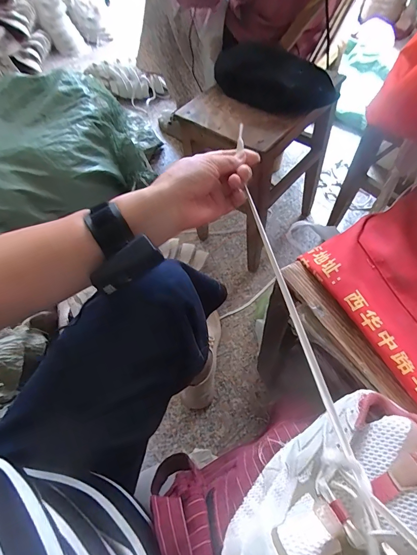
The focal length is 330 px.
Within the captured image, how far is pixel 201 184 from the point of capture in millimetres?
359

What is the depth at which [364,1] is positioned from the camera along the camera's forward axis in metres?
1.714

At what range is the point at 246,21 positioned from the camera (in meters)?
0.881

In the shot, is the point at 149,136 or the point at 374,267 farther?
the point at 149,136

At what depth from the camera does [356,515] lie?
260 millimetres

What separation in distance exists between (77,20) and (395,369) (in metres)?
2.036

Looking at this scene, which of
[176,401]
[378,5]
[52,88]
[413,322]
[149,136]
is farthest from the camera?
[378,5]

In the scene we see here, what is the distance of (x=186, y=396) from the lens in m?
0.812

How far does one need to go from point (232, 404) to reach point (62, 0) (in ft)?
6.801

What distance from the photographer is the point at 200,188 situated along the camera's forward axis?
0.361 meters

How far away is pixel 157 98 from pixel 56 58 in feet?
2.247

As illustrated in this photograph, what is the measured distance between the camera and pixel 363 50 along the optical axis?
147.5cm

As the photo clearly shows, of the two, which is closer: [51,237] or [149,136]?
[51,237]

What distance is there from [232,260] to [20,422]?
0.723m

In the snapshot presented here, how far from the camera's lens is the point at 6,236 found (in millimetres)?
323

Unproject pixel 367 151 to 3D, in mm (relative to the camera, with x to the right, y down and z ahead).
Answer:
(359, -285, 759)

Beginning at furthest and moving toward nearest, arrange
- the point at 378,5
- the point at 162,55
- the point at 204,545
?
the point at 378,5 > the point at 162,55 > the point at 204,545

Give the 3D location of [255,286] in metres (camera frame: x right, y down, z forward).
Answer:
(0.134, 0.025, 0.956)

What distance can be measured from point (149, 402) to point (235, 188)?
274mm

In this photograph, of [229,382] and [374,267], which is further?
[229,382]

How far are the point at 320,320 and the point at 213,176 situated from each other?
207mm

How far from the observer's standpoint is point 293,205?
1.104 m

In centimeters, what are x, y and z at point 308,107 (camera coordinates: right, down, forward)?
(20.6, -34.9, 68.8)
